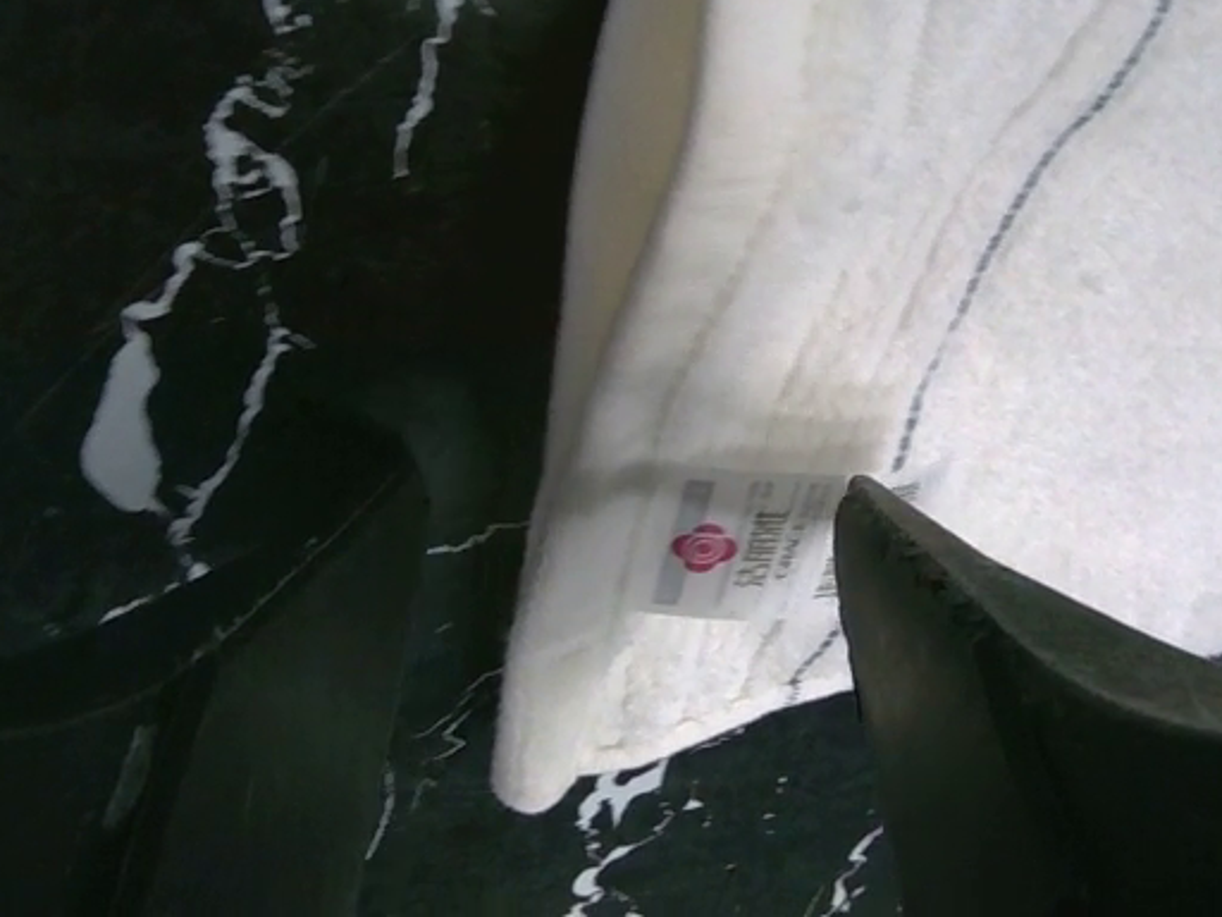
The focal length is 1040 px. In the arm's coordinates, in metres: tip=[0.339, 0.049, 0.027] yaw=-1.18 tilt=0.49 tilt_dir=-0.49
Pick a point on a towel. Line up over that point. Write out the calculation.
Towel: pixel (1120, 225)
Where the gripper would land: (621, 484)
Error right in the image ≈ 0.087 m
Error up in the image ≈ 0.024 m
Image right, in the arm's axes = (cos(yaw), sin(yaw)) = (cos(-1.18), sin(-1.18)) = (0.381, -0.925)
Image up, in the arm's axes = (-sin(yaw), cos(yaw)) = (0.925, 0.381)
Move = error right × image right + error up × image up = 0.087 × (0.381, -0.925) + 0.024 × (0.925, 0.381) = (0.055, -0.071) m
Target = tip + move = (0.339, 0.049) + (0.055, -0.071) = (0.394, -0.022) m
Length of the move = √(0.055² + (-0.071)²) = 0.090 m
Lined up before moving (within 0.02 m)? 0.090 ≥ 0.02, so no
